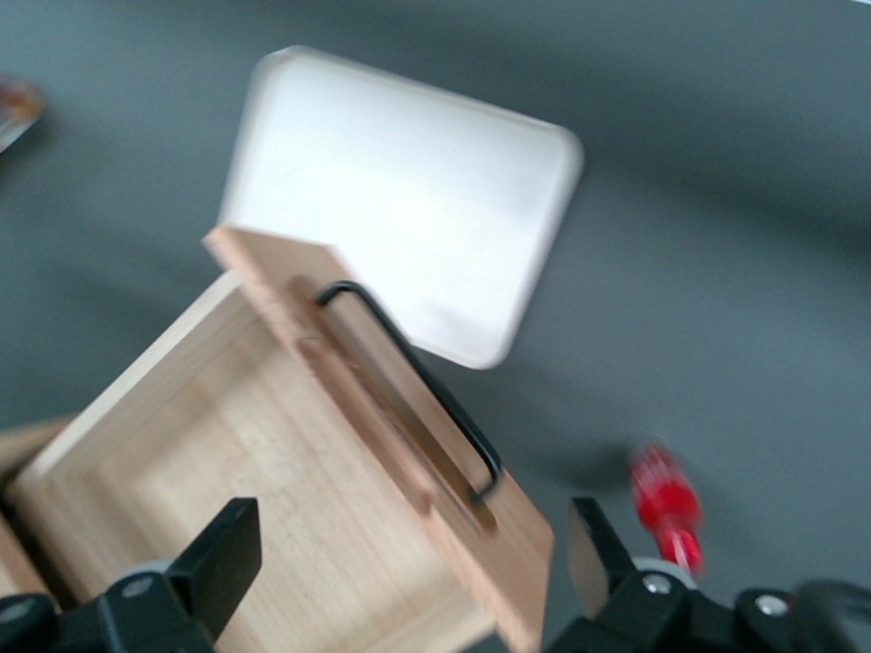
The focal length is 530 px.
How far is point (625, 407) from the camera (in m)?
0.54
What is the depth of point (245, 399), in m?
0.42
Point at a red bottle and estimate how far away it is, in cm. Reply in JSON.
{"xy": [666, 508], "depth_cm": 41.3}
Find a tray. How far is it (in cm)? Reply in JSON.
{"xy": [402, 196], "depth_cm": 58.2}
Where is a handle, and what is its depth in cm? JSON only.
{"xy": [429, 382], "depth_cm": 31.6}
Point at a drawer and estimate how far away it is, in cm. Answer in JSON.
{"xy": [274, 464], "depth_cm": 42.1}
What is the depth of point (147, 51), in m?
0.64
